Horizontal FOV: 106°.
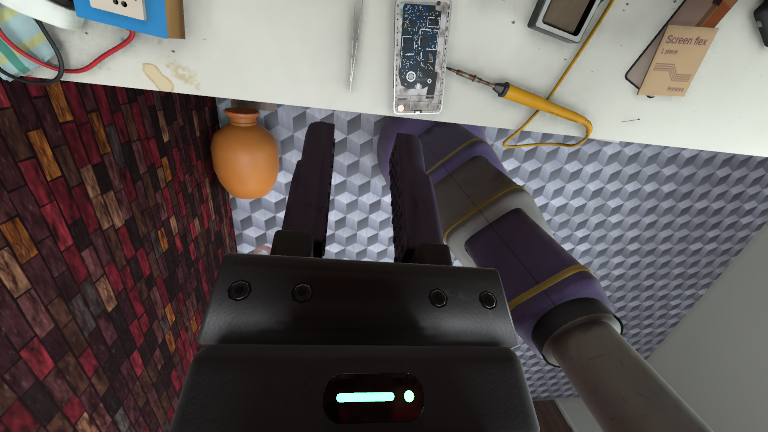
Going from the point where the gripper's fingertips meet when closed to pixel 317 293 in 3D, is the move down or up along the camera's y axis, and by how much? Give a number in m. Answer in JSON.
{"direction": "down", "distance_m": 0.048}

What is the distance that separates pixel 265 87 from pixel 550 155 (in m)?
1.343

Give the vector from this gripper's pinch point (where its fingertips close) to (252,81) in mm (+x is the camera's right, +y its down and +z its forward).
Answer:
(-178, -160, 293)

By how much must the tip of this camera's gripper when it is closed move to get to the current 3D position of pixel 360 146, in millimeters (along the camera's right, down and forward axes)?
(-91, -264, 1126)

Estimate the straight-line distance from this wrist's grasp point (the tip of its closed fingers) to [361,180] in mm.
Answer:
1213

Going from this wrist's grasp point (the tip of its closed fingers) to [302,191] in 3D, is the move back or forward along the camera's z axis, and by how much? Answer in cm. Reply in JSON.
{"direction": "back", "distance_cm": 3.3}

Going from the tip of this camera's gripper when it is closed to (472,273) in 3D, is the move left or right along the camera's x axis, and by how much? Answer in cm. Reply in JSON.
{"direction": "right", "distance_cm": 3.2}

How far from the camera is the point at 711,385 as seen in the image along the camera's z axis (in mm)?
1960

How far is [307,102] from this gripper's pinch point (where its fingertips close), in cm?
35.9

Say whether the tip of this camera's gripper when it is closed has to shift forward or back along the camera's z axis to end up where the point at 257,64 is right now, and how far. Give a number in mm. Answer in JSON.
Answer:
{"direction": "forward", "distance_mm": 283}

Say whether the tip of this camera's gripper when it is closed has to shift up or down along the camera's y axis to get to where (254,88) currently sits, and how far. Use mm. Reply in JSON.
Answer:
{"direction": "up", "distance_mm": 152}

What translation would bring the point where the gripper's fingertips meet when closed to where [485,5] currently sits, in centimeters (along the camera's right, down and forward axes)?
(14.8, -25.8, 27.9)

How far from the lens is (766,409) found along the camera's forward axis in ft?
5.607

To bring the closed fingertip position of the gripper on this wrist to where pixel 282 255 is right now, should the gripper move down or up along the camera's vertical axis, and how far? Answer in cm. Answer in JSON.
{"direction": "down", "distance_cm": 4.2}

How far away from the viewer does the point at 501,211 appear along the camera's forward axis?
60.0 cm

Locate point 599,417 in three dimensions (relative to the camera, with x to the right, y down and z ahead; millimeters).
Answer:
(255, 239, 349)

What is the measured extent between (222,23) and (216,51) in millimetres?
35

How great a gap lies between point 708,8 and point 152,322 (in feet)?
4.243

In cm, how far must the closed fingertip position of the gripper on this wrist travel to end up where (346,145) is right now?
115.8

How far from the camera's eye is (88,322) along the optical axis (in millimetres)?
578
